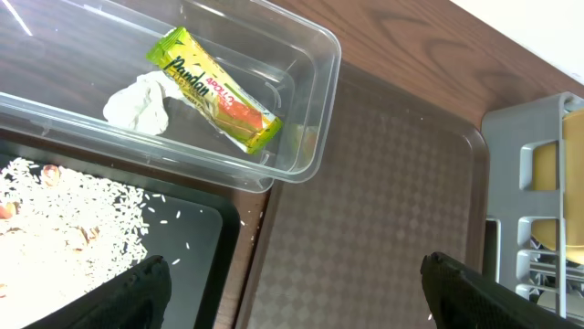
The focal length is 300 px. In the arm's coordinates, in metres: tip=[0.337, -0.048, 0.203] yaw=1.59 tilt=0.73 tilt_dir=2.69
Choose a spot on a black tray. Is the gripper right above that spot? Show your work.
Black tray: at (205, 251)
Going straight down, the gripper lands at: (211, 235)
Offset right in the picture ≈ -0.004 m
Offset up in the picture ≈ -0.016 m
Picture right, in the arm's axes = (cos(yaw), sin(yaw)) = (cos(1.59), sin(1.59)) = (-0.019, 1.000)
Picture up, in the arm's axes = (-sin(yaw), cos(yaw)) = (-1.000, -0.019)
Move = offset right · picture right + offset up · picture up = -0.004 · (-0.019, 1.000) + (-0.016) · (-1.000, -0.019) = (0.016, -0.004) m
Goal = tip + move = (0.337, -0.048) + (0.016, -0.004) = (0.353, -0.052) m
Distance to move = √(0.016² + (-0.004)²) = 0.016 m
Lined up (within 0.02 m)? 0.016 < 0.02, so yes
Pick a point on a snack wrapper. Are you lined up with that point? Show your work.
Snack wrapper: at (214, 90)
Going straight down, the gripper lands at: (211, 235)
Offset right in the picture ≈ -0.007 m
Offset up in the picture ≈ 0.139 m
Picture right, in the arm's axes = (cos(yaw), sin(yaw)) = (cos(1.59), sin(1.59)) = (-0.019, 1.000)
Picture up, in the arm's axes = (-sin(yaw), cos(yaw)) = (-1.000, -0.019)
Move = offset right · picture right + offset up · picture up = -0.007 · (-0.019, 1.000) + 0.139 · (-1.000, -0.019) = (-0.139, -0.010) m
Goal = tip + move = (0.337, -0.048) + (-0.139, -0.010) = (0.198, -0.058) m
Distance to move = √((-0.139)² + (-0.010)²) = 0.139 m
Lined up (within 0.02 m)? 0.139 ≥ 0.02, so no
